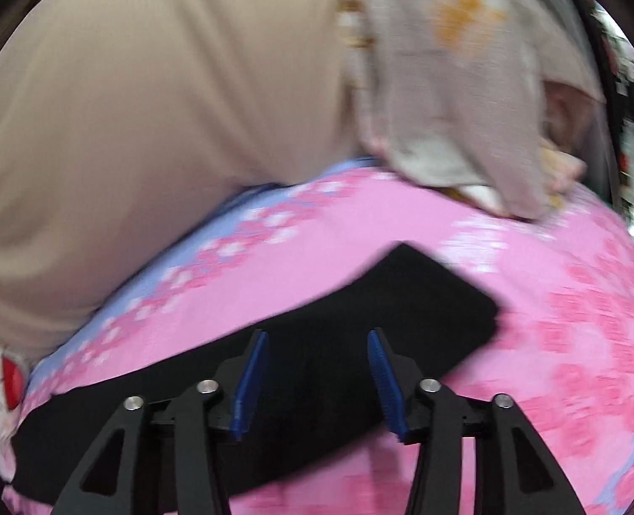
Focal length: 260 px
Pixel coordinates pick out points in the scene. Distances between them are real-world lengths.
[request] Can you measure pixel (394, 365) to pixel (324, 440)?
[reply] Approximately 9.0 centimetres
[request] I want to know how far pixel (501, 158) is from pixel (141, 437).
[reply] Approximately 37.6 centimetres
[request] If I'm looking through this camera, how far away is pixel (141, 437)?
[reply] Approximately 4.7 centimetres
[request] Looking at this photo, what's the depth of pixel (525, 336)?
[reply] Approximately 13.4 centimetres
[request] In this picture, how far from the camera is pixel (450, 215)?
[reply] Approximately 26.1 centimetres
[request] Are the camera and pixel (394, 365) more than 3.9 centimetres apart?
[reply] Yes
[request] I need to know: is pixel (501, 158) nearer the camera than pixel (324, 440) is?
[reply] No
